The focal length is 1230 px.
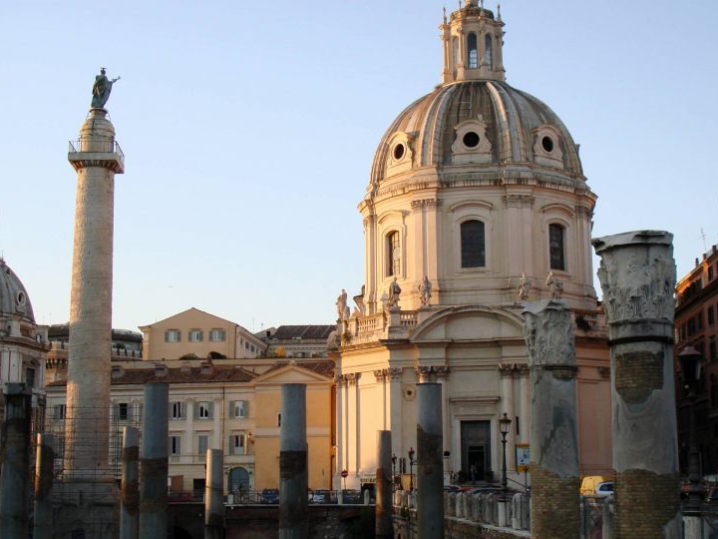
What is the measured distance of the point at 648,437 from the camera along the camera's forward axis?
17.6 m

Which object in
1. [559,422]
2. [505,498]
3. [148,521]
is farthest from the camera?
[148,521]

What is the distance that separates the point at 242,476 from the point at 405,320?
948 inches

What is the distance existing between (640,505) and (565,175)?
4752cm

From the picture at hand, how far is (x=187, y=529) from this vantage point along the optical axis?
58.5 metres

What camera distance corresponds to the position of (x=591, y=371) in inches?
2394

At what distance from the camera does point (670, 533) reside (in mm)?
17114

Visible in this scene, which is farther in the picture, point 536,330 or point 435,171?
point 435,171

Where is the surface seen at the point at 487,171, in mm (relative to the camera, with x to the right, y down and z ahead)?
(6480, -4968, 62056)

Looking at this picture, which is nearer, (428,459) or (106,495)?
(428,459)

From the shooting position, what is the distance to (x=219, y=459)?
4699 centimetres

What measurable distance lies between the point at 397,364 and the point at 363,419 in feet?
12.9

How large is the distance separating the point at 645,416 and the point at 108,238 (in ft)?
132

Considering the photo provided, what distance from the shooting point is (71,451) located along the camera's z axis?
5285cm

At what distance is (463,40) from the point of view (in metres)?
66.9

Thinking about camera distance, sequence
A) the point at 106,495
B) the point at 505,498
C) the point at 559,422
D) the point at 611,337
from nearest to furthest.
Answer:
the point at 611,337
the point at 559,422
the point at 505,498
the point at 106,495

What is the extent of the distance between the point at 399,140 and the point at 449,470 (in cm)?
1755

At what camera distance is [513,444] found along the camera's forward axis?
2252 inches

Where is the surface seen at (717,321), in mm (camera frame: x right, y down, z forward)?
(21428, 3129, 72968)

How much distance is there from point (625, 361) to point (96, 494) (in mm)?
39051

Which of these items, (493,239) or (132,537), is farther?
(493,239)

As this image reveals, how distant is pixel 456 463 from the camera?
58.7m

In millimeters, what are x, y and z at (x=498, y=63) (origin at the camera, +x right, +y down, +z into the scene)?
(7582, -11224, 66869)
